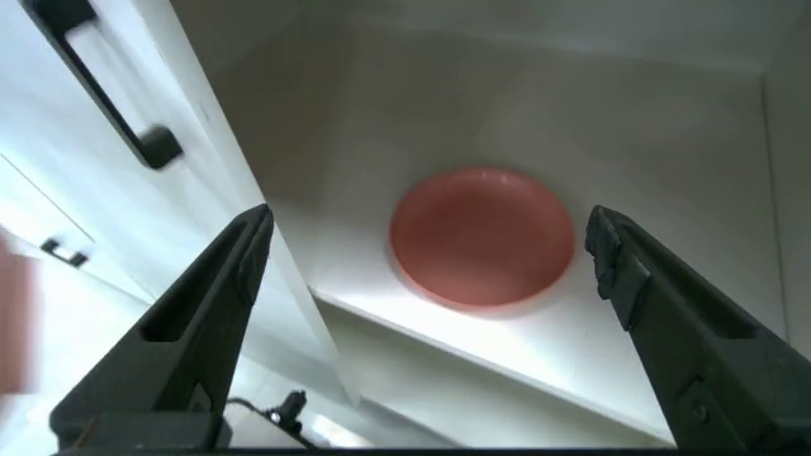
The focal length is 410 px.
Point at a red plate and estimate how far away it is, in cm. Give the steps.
Pixel: (479, 232)
Edge pixels: (393, 253), (569, 221)
Size in pixels = √((569 − 393)² + (253 − 221)²) = 179 px
True size ≈ 15.6 cm
Distance from the camera = focal length × true size ÷ size in pixels = 410 × 15.6 ÷ 179 = 35.7 cm
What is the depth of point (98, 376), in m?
0.066
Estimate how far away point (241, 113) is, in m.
0.536
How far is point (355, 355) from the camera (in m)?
0.600
